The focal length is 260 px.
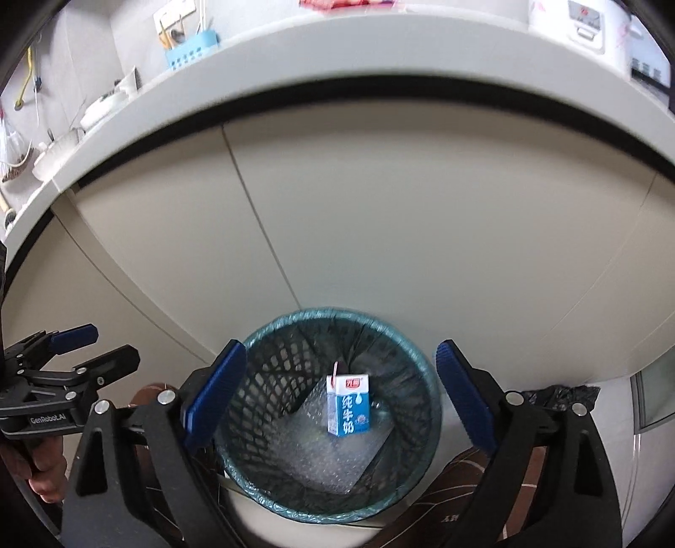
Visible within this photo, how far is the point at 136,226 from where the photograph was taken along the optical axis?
0.281 m

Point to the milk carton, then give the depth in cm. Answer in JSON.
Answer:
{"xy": [348, 405], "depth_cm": 40.1}

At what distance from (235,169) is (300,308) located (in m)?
0.223

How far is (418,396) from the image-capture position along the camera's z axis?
29.1 centimetres

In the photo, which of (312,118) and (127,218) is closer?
(312,118)

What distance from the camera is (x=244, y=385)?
1.050ft

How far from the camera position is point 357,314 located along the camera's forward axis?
335 millimetres

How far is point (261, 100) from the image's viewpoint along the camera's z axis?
137 millimetres

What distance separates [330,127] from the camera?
0.506 ft

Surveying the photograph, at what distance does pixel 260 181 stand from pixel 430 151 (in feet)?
0.453

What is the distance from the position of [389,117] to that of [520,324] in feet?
0.987

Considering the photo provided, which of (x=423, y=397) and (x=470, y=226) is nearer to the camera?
(x=470, y=226)

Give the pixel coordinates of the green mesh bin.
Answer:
[270, 502]

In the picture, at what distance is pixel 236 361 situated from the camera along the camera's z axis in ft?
0.313

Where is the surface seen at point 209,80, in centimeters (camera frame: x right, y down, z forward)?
(-8.8, -12.8, 11.7)

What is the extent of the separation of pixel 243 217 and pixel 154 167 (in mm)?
118

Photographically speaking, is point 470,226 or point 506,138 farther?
point 470,226

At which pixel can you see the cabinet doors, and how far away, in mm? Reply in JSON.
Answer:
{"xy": [380, 219], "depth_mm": 211}

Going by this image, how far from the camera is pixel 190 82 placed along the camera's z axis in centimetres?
11.8

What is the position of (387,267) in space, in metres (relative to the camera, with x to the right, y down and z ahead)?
(0.043, -0.008, 0.256)
